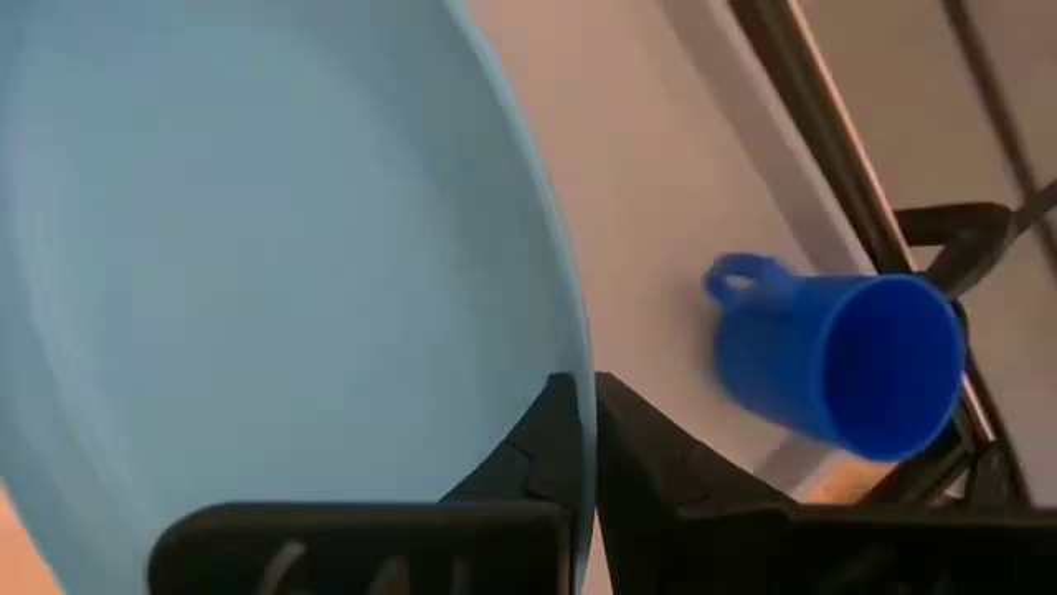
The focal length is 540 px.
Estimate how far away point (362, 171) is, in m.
0.127
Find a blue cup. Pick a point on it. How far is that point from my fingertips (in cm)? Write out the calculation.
Where the fingertips would meet: pixel (582, 391), depth ≈ 10.9 cm
Blue cup: pixel (876, 369), depth ≈ 26.8 cm
Forward = object depth - fingertip depth = 26.8 - 10.9 = 15.9 cm
Right of the fingertips ≈ 16.4 cm
Down from the fingertips ≈ 1.6 cm
Distance = √(forward² + right² + down²) = √(15.9² + 16.4² + 1.6²) = 22.9 cm
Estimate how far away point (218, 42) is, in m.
0.123
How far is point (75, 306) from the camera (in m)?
0.149
